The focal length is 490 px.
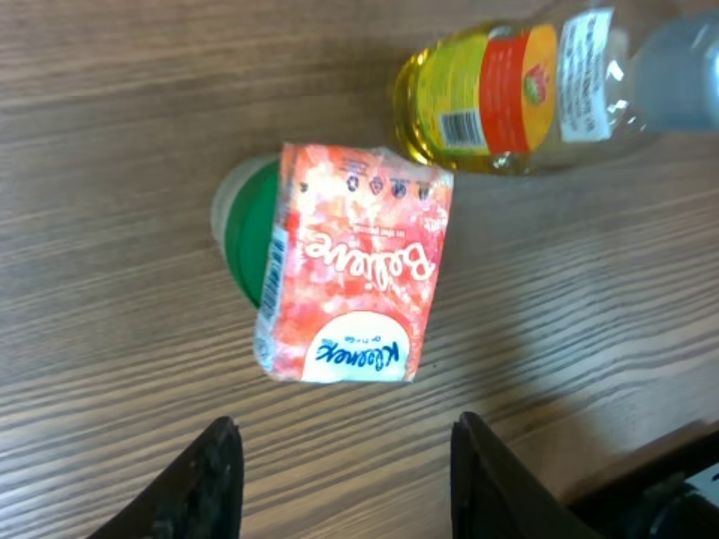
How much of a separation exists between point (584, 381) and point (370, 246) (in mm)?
286

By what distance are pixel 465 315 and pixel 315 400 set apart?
10.8cm

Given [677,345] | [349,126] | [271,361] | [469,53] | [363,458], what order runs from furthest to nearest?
1. [677,345]
2. [363,458]
3. [349,126]
4. [469,53]
5. [271,361]

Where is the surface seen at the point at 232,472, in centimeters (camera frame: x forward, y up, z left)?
(7.3, -3.1, 1.9)

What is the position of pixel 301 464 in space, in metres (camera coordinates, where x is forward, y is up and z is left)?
(0.293, -0.118, 0.035)

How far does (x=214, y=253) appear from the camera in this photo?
0.804 ft

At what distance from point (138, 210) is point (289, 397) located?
0.430 ft

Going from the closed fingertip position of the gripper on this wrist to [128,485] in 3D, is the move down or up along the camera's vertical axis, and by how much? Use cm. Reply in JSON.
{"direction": "down", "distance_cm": 8.2}

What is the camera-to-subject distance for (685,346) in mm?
401

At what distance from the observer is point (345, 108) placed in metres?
0.253

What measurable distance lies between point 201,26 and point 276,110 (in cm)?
4.9

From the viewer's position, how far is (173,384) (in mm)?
252

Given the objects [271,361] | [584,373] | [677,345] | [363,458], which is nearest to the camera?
[271,361]

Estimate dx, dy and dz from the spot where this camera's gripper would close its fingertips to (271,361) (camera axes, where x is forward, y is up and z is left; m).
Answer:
(0.058, 0.005, 0.025)

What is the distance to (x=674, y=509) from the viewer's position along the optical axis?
14.97 inches

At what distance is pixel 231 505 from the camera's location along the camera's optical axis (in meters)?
0.067

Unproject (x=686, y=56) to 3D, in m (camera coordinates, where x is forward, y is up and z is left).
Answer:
(0.125, 0.055, -0.084)

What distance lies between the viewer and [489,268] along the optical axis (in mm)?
309

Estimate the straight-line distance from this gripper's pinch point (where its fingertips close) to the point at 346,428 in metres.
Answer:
0.213

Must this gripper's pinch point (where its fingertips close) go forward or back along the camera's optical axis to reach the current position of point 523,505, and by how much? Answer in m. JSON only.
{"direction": "back", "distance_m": 0.034}

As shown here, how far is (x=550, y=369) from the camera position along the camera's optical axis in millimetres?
350

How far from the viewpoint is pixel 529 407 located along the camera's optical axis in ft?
1.152

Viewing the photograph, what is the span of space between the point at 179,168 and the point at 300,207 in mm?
114

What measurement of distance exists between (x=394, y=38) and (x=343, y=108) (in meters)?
0.046

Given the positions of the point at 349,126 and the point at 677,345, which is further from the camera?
the point at 677,345

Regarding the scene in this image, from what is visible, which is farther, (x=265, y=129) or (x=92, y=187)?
(x=265, y=129)

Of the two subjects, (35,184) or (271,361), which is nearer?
(271,361)
